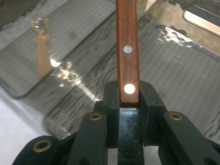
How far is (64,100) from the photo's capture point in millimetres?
213

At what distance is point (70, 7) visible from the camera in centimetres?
30.1

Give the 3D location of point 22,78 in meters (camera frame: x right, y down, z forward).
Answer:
(-0.135, -0.007, 0.233)

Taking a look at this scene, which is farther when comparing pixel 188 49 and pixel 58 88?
pixel 188 49

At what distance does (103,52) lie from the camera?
233 mm

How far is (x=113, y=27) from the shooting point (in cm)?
21.3

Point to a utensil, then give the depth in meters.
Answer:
(127, 41), 0.085 meters

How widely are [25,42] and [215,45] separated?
328 millimetres

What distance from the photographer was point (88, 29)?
277 millimetres

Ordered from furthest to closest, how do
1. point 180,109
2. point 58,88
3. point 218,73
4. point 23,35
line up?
point 23,35
point 218,73
point 180,109
point 58,88

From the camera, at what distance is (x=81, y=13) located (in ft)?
0.97

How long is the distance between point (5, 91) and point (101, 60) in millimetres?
147

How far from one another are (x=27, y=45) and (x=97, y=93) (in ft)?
0.50

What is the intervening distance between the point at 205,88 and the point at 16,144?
0.923 ft

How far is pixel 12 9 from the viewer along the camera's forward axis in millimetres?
236

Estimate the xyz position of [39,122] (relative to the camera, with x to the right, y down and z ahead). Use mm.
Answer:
(-97, 54, 207)

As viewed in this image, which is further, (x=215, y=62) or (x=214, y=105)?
(x=215, y=62)

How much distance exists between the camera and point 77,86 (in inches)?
8.76
